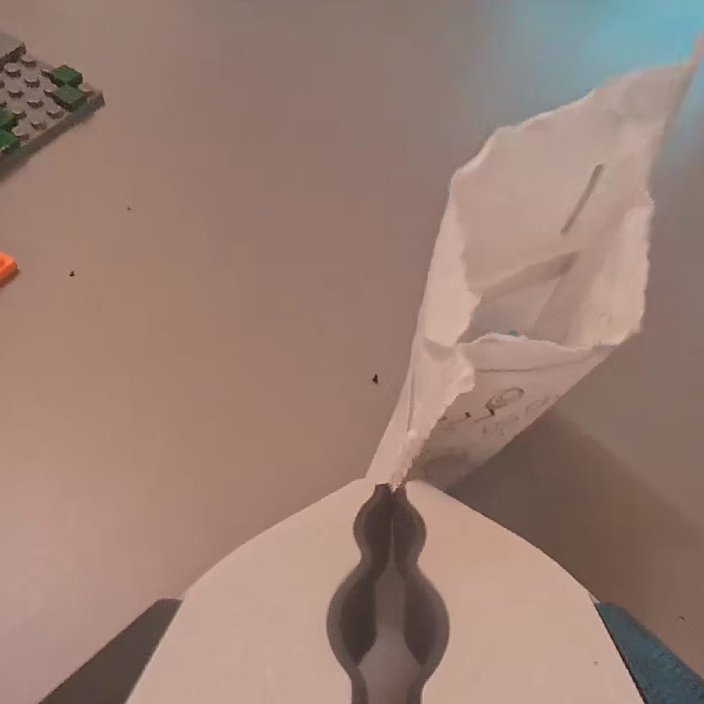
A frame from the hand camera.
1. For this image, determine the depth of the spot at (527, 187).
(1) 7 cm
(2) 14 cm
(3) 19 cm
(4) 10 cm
(2)
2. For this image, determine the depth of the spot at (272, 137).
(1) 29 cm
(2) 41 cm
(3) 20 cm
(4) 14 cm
(1)
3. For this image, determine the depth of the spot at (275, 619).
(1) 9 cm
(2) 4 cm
(1)
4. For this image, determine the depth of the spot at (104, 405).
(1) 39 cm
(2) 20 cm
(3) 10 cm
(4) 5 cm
(2)
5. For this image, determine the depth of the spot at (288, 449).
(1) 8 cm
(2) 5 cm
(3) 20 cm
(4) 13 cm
(3)
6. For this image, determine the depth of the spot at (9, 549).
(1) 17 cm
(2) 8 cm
(1)
